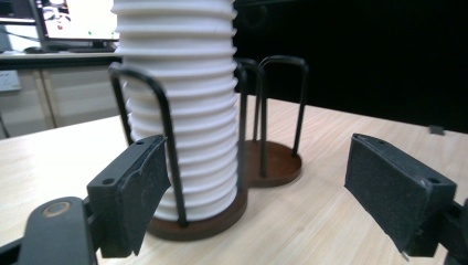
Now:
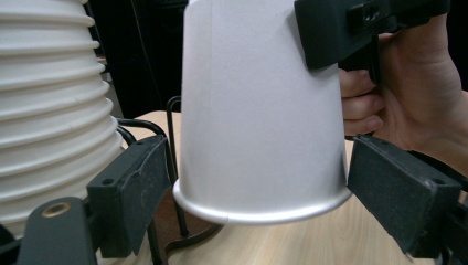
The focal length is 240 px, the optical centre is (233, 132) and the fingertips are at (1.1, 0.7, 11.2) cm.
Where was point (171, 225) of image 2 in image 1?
[252, 167]
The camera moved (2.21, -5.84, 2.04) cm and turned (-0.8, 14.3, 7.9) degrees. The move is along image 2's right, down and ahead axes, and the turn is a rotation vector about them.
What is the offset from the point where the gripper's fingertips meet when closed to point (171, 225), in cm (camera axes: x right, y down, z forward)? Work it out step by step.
Match in image 1: (252, 167)
Lens distortion: small
Without the rotation = (252, 167) rotated by (0.8, -14.3, -7.9) degrees = (196, 165)
Shift in y = 165 − 225 = -60 px
Pixels from centre = 165 − 132 = 33 px
Depth = (focal length × move down − pixels from centre × move ahead) / shift = (240 × (-5.84) − 33 × 2.04) / (-60) = (-1401.6 − 67.32) / (-60) = -1468.92 / (-60) = 24.5 cm
Right of the camera = (x − centre x) × depth / focal length = (171 − 233) × 24.5 / 240 = -6.3 cm
Down from the camera = (y − centre y) × depth / focal length = (225 − 132) × 24.5 / 240 = 9.5 cm
Offset = (right, down, depth) − fingertips = (-6.3, 9.5, 24.5) − (1.1, 0.7, 11.2) = (-7.4, 8.8, 13.3) cm
Would the fingertips close on that exact spot? no
